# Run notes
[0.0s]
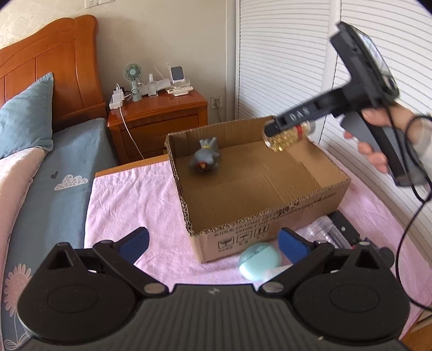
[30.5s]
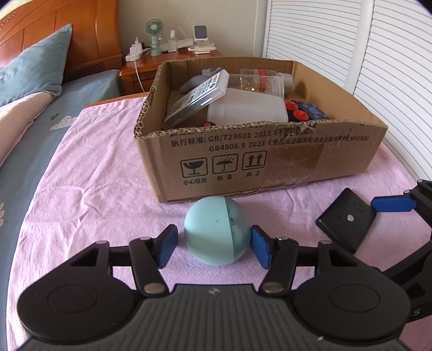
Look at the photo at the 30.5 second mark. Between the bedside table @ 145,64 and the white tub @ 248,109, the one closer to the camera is the white tub.
